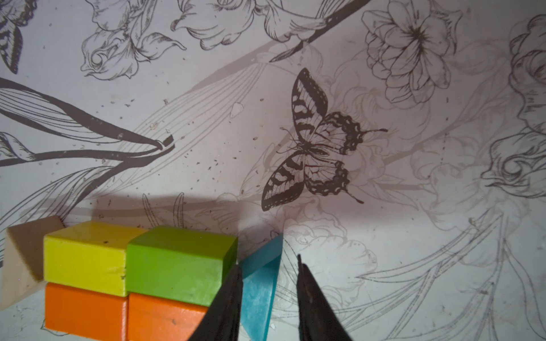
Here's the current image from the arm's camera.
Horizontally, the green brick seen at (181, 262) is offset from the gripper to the left.
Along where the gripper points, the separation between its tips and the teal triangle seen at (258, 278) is 0.01 m.
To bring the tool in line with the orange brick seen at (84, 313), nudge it left.
